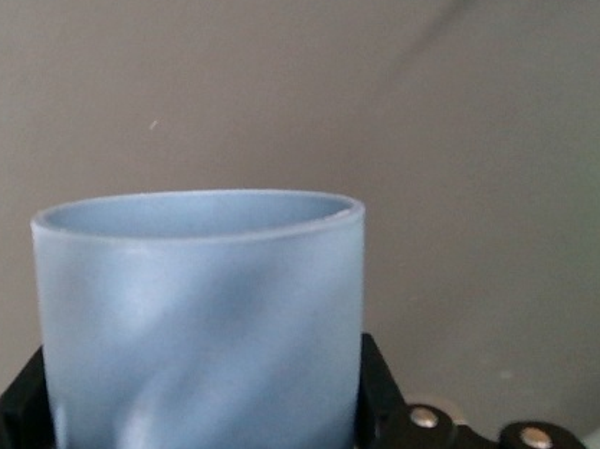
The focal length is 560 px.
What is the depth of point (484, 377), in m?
0.678
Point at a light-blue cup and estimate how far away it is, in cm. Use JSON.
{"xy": [202, 310], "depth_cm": 9.6}
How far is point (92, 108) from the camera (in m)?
0.538
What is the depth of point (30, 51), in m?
0.514
